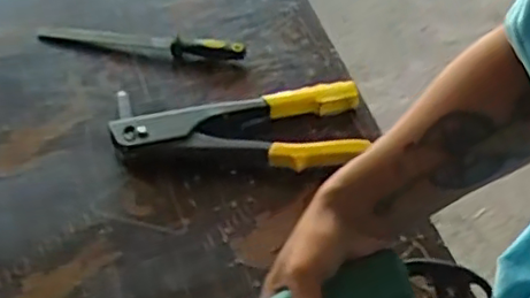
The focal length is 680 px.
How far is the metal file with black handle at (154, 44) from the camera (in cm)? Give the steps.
Edges: (38, 37), (245, 53)
True span ≈ 22.6 cm
Span in the image = sqrt((245 - 38)^2 + (53 - 37)^2) = 208 px
Depth = focal length * true span / span in the image = 680 * 22.6 / 208 = 73.9 cm
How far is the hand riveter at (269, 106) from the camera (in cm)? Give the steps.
Edges: (118, 153), (370, 141)
True span ≈ 24.5 cm
Span in the image = sqrt((370 - 118)^2 + (153 - 141)^2) = 252 px
Depth = focal length * true span / span in the image = 680 * 24.5 / 252 = 66.1 cm
